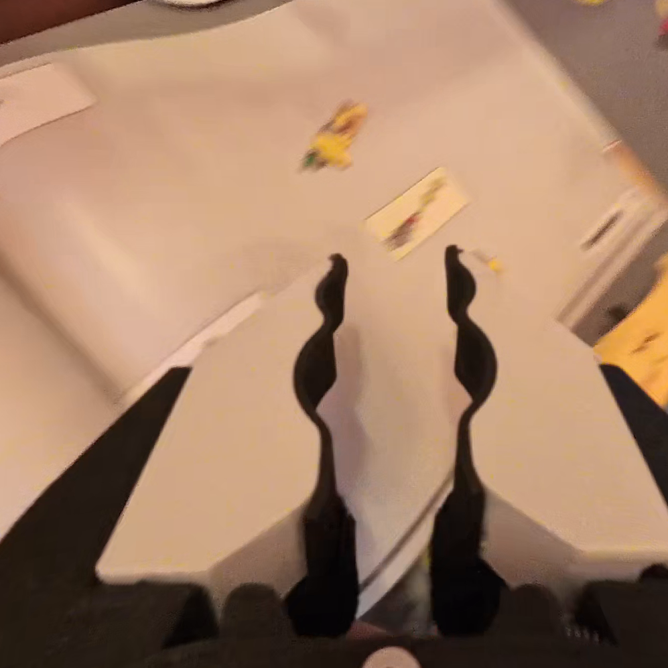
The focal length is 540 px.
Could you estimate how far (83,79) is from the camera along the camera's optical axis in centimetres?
18.0

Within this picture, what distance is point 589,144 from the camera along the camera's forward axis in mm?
263

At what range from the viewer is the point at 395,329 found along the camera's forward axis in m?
0.196

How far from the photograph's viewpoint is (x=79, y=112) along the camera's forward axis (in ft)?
0.568

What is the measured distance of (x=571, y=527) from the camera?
6.5 cm

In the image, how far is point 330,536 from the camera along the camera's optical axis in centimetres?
16.4

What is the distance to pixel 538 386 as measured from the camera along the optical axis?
0.283ft

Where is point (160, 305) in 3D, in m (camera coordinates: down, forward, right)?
(-0.009, 0.162, -0.048)

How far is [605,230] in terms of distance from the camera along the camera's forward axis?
25.1cm

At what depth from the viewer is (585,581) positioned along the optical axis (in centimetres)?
6.1

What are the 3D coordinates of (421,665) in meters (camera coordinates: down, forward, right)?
(0.032, 0.053, 0.009)

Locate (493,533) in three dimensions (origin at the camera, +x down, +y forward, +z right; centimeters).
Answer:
(2.6, 7.0, 2.1)
